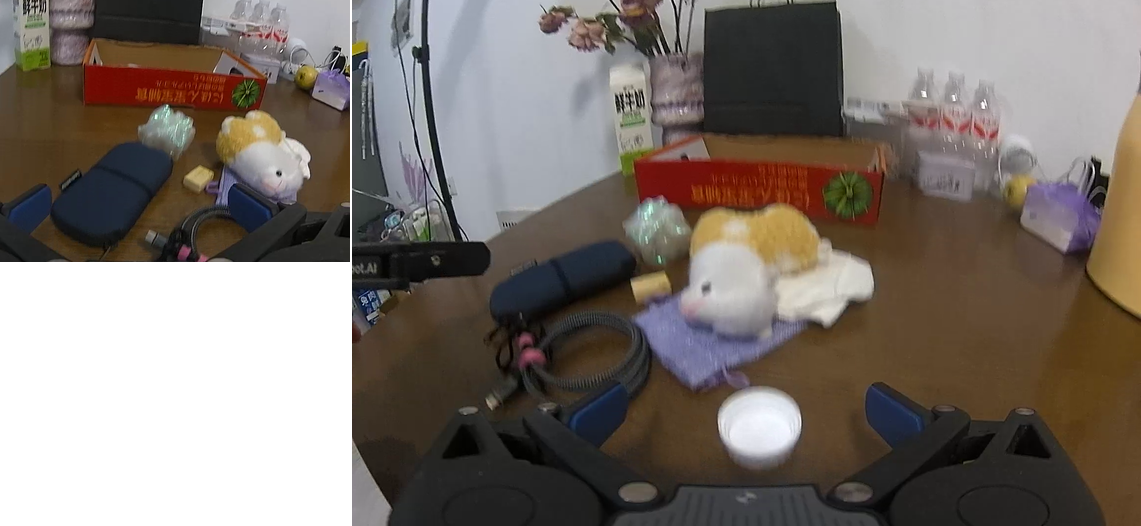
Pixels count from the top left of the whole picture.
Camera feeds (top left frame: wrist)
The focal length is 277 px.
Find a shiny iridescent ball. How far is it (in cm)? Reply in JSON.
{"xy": [168, 130], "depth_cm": 31.2}
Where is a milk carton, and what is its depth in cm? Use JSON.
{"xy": [31, 27], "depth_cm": 56.7}
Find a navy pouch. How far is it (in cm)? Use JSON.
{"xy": [110, 197], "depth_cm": 23.0}
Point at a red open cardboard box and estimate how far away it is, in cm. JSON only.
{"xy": [171, 90], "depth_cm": 45.7}
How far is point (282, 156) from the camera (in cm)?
27.0
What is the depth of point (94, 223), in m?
0.205
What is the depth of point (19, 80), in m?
0.546
